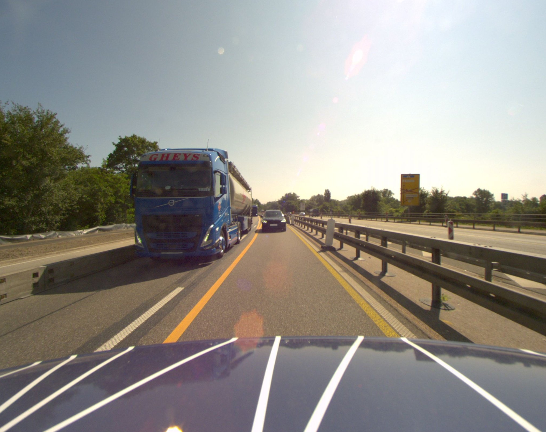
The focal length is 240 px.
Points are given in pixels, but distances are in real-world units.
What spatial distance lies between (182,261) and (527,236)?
20.4 m

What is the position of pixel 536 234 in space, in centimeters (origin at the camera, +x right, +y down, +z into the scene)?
(1739, 123, 1567)

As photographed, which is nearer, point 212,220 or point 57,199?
point 212,220

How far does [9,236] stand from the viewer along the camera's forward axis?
15.2 metres

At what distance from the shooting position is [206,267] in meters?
7.63

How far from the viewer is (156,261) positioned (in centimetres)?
818

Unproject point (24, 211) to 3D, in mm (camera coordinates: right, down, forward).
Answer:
(-15409, -306, 15585)

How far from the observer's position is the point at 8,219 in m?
14.9

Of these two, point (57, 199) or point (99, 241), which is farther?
point (57, 199)

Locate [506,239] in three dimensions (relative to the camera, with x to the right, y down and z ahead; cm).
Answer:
(1354, 138, 1380)

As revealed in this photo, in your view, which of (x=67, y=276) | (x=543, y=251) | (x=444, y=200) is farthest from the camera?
(x=444, y=200)

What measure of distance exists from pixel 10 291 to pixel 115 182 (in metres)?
22.0

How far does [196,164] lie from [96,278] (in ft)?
13.5

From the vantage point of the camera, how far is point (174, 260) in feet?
23.4

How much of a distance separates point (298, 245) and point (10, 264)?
10653 mm

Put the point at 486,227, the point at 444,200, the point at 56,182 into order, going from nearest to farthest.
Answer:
the point at 56,182 → the point at 486,227 → the point at 444,200

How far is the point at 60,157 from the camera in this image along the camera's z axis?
56.5 feet

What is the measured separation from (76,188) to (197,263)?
59.0 ft

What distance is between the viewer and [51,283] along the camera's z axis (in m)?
5.45

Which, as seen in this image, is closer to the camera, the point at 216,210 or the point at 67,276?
the point at 67,276

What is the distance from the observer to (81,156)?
17861 millimetres

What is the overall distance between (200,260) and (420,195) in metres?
40.1

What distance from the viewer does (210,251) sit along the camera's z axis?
23.9 feet
